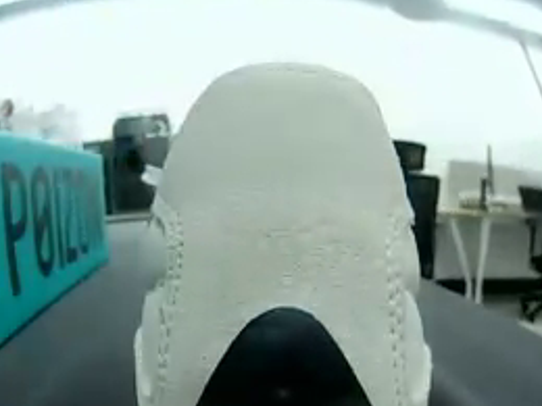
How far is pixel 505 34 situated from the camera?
3.45 m

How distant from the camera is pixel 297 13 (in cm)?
322.2

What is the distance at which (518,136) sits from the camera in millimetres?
3492

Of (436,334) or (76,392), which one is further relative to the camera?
(436,334)

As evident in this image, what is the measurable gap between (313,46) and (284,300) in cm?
340.0

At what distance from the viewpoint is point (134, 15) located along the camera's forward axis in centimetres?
305.9

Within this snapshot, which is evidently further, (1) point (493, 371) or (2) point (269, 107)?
(1) point (493, 371)

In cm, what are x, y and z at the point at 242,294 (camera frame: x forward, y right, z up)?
(10.1, -0.7, -2.1)

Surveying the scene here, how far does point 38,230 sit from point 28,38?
11.228ft

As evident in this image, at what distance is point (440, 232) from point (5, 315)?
10.747 feet

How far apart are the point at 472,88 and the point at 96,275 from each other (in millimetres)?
3658

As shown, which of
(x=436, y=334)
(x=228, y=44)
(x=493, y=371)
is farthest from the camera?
(x=228, y=44)

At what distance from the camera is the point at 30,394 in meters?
0.19

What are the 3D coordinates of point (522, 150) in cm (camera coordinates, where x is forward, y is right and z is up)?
(350.0, 221.1, 58.7)

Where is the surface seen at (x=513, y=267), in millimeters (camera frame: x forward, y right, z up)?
(3423, 2123, -465)

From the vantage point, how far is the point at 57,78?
300.8 centimetres

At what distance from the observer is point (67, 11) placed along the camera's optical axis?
118.09 inches

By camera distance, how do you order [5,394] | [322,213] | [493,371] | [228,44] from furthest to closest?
[228,44]
[493,371]
[5,394]
[322,213]

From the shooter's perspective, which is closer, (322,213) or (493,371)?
(322,213)

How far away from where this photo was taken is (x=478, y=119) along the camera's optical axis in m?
3.44

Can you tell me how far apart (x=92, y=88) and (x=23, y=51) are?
0.74 metres

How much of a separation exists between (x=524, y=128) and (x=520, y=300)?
61.48 inches

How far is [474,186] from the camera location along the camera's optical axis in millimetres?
3431
